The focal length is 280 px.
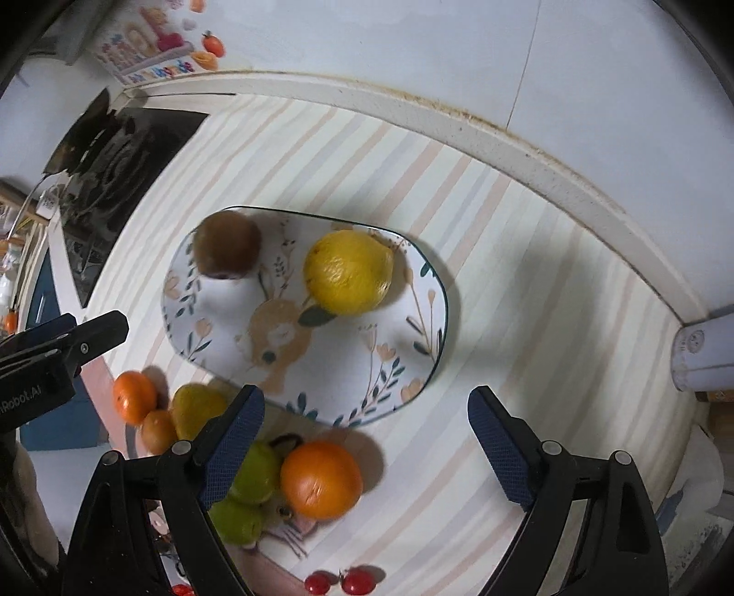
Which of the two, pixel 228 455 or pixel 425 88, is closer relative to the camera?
pixel 228 455

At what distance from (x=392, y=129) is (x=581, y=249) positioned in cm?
24.4

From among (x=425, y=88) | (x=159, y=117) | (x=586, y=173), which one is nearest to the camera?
(x=586, y=173)

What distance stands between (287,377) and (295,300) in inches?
2.63

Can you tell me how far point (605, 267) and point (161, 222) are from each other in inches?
21.51

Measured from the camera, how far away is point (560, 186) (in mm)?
209

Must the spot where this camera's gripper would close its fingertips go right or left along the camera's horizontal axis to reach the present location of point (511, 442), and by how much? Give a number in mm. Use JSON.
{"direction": "right", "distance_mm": 45}

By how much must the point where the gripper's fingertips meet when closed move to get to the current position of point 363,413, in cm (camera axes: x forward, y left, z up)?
(7.1, 0.3, -3.8)

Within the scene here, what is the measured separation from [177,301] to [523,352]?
337 mm

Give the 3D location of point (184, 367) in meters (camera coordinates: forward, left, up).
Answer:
(0.256, 0.195, -0.061)

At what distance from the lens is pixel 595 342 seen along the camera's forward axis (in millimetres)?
203

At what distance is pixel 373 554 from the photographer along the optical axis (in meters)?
0.193

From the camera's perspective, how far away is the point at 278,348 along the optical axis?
236 millimetres

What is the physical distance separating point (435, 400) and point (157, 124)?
27.62 inches

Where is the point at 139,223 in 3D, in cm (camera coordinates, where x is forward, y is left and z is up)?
(31.7, 34.6, 13.6)

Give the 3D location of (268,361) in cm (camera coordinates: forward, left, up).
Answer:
(23.4, 8.4, -4.3)

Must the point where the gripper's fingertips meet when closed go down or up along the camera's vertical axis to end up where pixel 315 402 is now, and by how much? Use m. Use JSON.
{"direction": "down", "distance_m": 0.034}

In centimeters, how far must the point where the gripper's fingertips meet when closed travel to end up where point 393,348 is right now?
9.5

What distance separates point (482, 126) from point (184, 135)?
1.518 feet

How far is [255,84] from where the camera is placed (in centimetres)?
30.8

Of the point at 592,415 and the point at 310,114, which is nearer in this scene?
the point at 592,415

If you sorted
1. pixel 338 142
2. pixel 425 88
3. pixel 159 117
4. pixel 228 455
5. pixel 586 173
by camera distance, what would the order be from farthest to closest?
pixel 159 117, pixel 338 142, pixel 425 88, pixel 586 173, pixel 228 455

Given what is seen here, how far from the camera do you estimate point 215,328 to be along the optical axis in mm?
249

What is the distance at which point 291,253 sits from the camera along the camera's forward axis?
0.825 ft

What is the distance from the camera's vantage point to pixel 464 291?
232 mm

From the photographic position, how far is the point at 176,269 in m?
0.252
